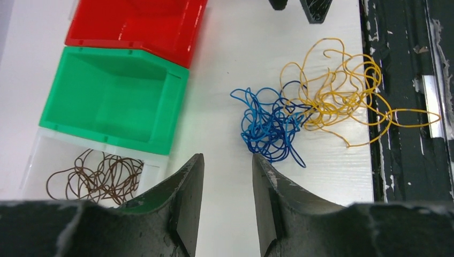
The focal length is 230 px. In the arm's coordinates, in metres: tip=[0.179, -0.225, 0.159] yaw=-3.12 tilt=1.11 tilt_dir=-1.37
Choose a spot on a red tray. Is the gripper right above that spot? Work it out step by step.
Red tray: at (153, 26)
Going straight down, the gripper lands at: (270, 166)
Offset right in the image ≈ -0.183 m
Offset up in the image ≈ 0.236 m
Image right, in the arm's axes = (cos(yaw), sin(yaw)) = (cos(-3.12), sin(-3.12)) = (-1.000, -0.022)
Image up, in the arm's axes = (-sin(yaw), cos(yaw)) = (0.022, -1.000)
Move = offset right * image right + offset up * image up = -0.183 * (-1.000, -0.022) + 0.236 * (0.022, -1.000) = (0.188, -0.232) m
Target = tip + move = (0.179, -0.225) + (0.188, -0.232) = (0.367, -0.457) m
Length of the move = sqrt(0.188^2 + (-0.232)^2) = 0.299 m
Lined up (within 0.02 m)? 0.299 >= 0.02, so no
